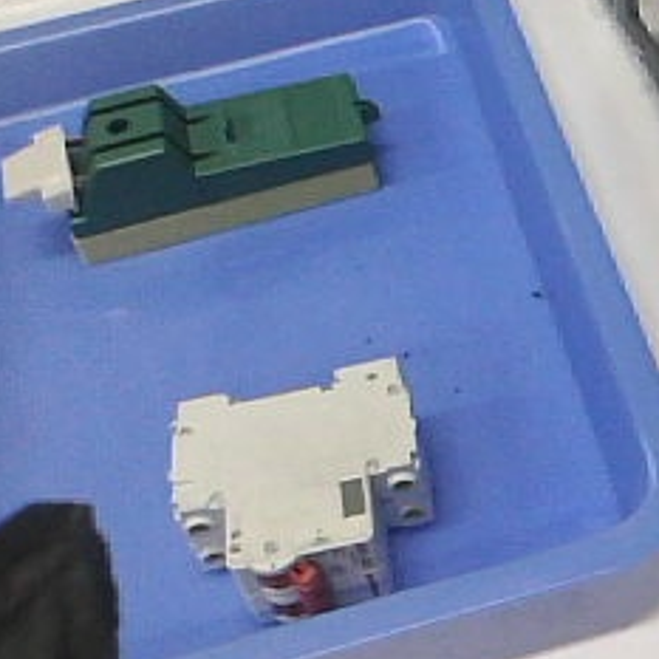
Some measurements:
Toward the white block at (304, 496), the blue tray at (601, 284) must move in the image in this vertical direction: down.
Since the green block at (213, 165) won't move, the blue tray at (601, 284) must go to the left in the image to meet it.
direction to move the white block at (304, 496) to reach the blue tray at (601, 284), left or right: right
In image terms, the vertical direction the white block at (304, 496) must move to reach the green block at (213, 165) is up.
